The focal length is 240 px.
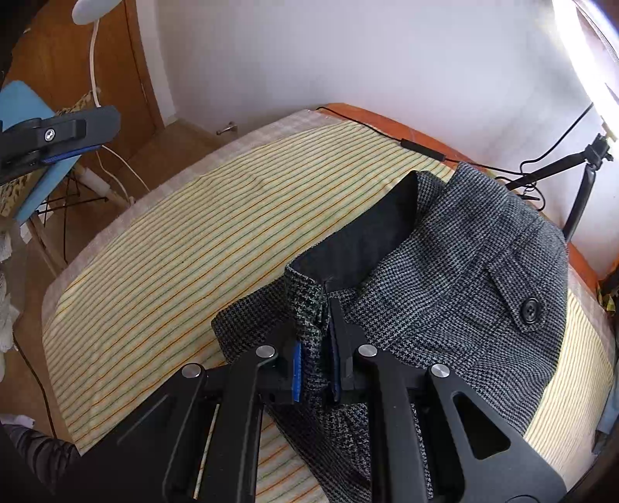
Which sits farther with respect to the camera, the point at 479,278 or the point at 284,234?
the point at 284,234

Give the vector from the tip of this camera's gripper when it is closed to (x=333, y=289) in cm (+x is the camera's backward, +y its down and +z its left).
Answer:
(-1.4, -1.1, -1.3)

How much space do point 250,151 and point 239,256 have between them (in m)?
0.160

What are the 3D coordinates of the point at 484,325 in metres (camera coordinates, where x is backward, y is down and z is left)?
(-0.108, 0.046, -0.103)

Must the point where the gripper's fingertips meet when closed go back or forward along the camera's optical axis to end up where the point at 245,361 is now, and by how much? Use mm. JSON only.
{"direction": "back", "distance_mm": 58}

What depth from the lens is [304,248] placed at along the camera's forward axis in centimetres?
18.7

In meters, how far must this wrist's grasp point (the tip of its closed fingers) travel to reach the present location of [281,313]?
0.017

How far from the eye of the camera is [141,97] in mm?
847

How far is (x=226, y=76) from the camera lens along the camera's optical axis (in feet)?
1.945

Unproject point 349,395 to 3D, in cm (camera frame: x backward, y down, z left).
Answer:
(-6.2, 4.5, -1.2)

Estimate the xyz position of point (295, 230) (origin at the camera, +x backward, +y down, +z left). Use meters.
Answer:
(-0.198, -0.014, 0.011)

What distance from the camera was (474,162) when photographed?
29.2cm

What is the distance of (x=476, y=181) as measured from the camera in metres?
0.132

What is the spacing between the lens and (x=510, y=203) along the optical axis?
4.68 inches

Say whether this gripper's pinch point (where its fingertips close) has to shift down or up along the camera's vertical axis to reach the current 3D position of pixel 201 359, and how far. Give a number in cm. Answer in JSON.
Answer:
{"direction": "down", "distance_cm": 3.8}

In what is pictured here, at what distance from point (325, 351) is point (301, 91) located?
0.539 metres

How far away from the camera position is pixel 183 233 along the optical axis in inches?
7.80

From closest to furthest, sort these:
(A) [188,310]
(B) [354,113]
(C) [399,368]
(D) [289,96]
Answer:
(C) [399,368] < (A) [188,310] < (B) [354,113] < (D) [289,96]

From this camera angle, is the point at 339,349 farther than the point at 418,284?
No

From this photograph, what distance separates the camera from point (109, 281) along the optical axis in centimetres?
16.6

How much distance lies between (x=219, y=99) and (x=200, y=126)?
1.080ft

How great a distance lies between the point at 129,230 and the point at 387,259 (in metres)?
0.250

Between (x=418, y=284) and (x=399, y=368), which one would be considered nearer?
(x=399, y=368)

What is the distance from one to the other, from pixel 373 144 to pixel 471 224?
0.655 feet

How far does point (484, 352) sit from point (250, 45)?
0.724 m

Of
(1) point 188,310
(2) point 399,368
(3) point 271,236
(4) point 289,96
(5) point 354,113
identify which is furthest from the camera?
(4) point 289,96

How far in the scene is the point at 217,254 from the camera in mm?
184
